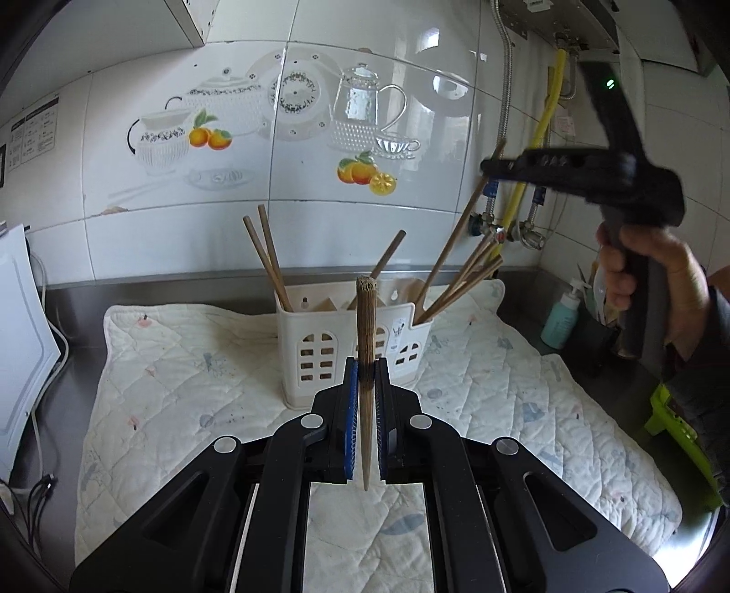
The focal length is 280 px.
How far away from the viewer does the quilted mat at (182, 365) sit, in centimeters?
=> 34.4 cm.
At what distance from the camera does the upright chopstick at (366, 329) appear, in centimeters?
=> 11.9 cm.
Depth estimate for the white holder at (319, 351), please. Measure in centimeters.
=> 29.7 cm.
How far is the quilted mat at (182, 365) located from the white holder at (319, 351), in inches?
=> 9.2 in.
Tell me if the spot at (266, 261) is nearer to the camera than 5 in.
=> No.
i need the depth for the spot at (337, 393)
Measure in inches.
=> 3.8 in.
